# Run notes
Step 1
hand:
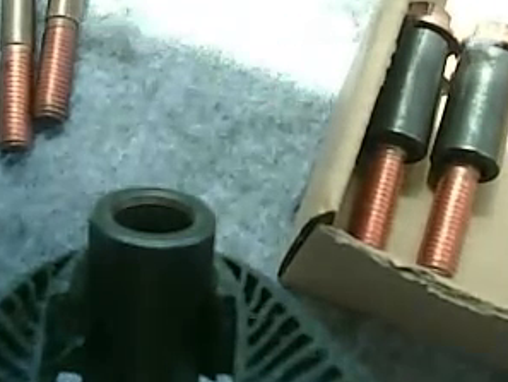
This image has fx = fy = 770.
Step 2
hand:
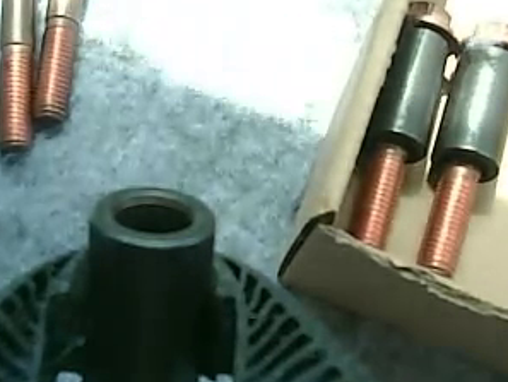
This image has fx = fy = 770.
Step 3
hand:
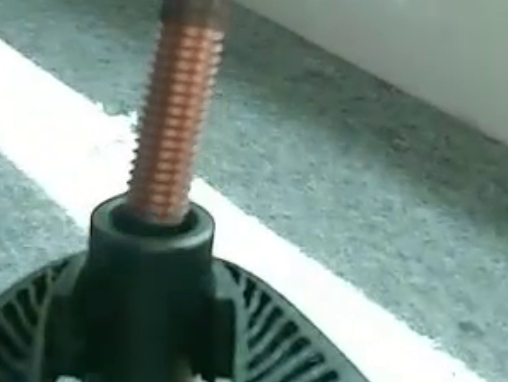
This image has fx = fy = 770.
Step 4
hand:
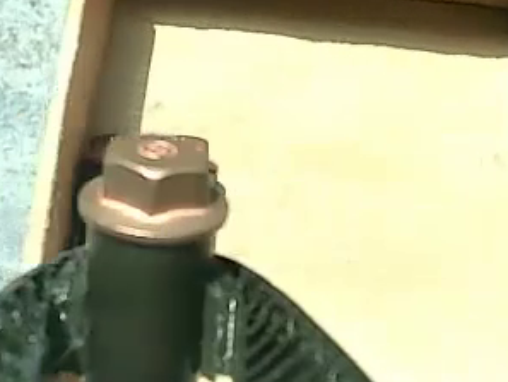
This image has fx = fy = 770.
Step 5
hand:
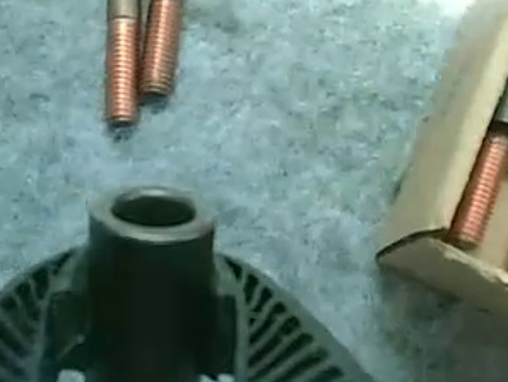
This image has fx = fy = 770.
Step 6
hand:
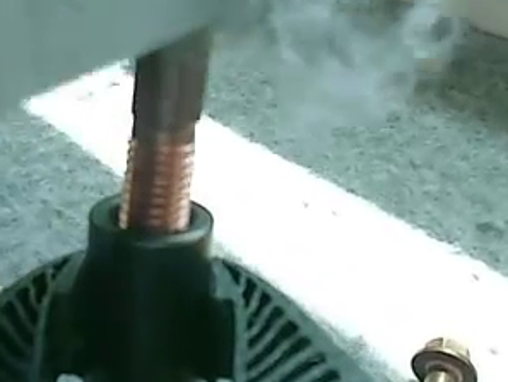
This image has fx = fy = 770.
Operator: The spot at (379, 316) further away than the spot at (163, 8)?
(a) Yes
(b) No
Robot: (a) Yes
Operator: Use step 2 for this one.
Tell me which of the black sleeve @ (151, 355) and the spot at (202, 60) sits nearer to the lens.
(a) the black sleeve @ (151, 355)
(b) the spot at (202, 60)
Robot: (a) the black sleeve @ (151, 355)
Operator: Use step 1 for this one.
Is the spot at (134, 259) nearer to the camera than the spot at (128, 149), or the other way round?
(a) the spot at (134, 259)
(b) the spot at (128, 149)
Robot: (a) the spot at (134, 259)
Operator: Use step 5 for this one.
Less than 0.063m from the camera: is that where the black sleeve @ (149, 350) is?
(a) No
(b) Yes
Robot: (a) No
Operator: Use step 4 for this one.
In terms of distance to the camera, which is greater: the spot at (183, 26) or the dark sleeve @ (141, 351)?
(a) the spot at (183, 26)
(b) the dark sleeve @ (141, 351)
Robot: (a) the spot at (183, 26)
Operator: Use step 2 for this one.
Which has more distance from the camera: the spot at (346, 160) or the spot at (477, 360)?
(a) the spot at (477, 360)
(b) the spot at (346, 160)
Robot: (a) the spot at (477, 360)
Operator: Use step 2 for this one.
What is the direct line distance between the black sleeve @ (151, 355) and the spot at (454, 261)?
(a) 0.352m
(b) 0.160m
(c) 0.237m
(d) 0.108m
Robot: (d) 0.108m
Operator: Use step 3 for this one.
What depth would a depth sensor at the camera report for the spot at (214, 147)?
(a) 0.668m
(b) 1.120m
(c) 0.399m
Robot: (c) 0.399m
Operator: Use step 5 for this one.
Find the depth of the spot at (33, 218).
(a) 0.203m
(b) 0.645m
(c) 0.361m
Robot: (a) 0.203m
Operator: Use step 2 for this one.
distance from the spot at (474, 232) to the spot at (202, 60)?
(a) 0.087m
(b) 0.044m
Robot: (a) 0.087m
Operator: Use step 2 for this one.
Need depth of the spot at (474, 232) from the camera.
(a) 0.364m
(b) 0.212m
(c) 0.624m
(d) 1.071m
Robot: (b) 0.212m
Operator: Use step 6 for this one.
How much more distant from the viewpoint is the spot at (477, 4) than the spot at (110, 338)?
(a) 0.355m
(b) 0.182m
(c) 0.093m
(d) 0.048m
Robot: (a) 0.355m
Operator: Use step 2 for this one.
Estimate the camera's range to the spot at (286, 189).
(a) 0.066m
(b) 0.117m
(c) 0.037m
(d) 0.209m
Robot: (d) 0.209m
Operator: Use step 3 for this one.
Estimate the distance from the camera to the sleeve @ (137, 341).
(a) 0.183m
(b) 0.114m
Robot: (b) 0.114m
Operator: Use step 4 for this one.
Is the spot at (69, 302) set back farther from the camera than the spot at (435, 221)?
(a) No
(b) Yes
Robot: (a) No
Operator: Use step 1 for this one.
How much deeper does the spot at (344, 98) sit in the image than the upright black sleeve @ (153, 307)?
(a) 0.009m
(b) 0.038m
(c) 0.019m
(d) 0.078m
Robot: (d) 0.078m
